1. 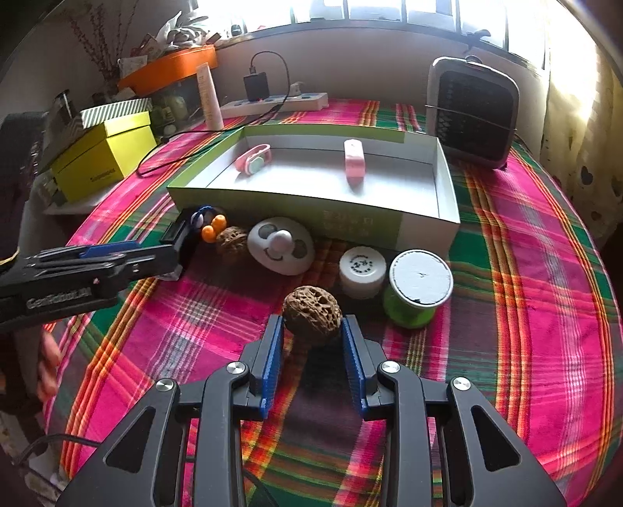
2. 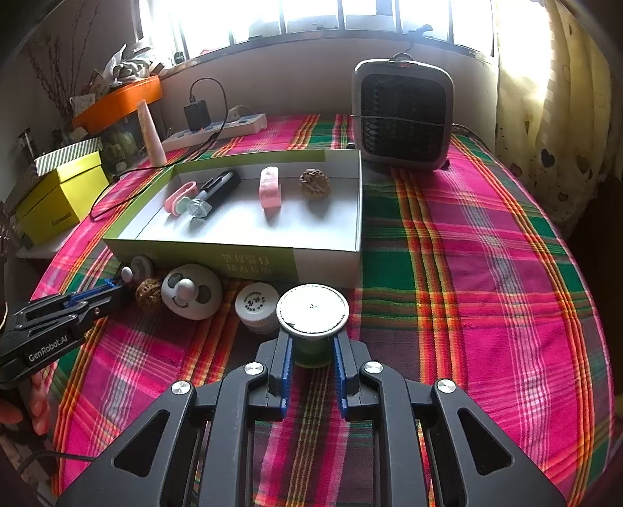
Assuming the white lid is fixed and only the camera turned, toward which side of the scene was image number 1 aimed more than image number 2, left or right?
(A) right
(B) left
B

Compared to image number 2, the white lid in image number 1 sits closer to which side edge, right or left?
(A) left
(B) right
B

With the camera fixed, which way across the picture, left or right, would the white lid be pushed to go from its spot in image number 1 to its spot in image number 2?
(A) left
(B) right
A

